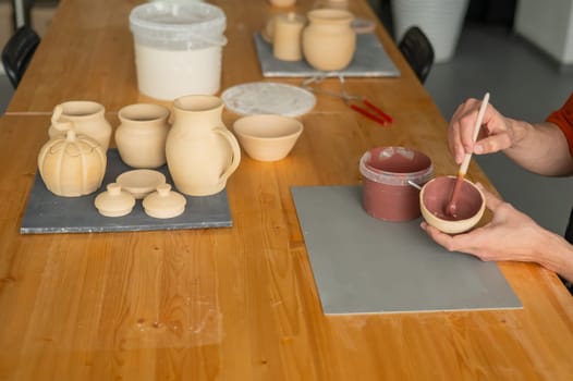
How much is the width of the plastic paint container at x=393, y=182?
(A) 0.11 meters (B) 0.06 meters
(A) 0.11 meters
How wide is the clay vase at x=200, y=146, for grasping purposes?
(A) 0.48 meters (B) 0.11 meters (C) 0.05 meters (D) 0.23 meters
(B) 0.11 meters
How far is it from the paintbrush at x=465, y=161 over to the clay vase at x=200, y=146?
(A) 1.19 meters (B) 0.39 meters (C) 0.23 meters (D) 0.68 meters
(B) 0.39 meters
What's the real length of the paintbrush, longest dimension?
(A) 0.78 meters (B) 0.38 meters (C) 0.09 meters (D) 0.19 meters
(D) 0.19 meters
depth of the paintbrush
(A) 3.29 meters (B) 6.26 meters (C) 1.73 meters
(C) 1.73 meters
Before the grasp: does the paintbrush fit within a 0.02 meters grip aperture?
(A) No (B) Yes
(B) Yes
